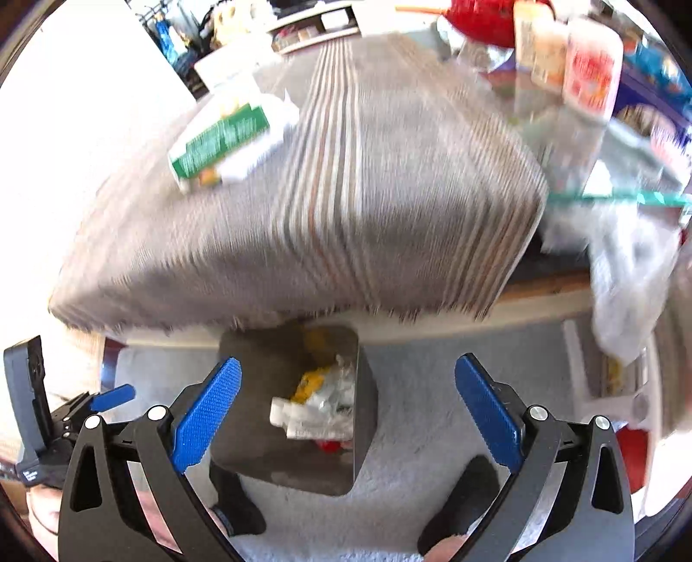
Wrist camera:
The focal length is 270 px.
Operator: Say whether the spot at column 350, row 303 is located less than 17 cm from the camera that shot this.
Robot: no
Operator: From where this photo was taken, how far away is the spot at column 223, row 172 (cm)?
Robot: 19.2 cm
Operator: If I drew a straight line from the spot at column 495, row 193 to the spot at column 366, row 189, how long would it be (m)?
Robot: 0.077 m
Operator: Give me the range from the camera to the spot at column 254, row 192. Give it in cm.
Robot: 18.7 cm
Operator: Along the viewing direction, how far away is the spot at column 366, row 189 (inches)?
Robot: 6.0 in
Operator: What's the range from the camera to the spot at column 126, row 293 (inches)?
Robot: 9.0 in
